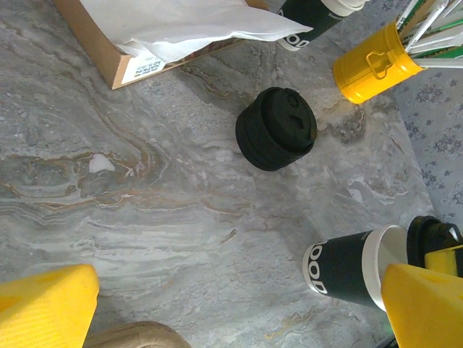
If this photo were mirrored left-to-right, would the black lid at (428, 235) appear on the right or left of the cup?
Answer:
left
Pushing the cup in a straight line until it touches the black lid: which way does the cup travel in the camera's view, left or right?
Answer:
right
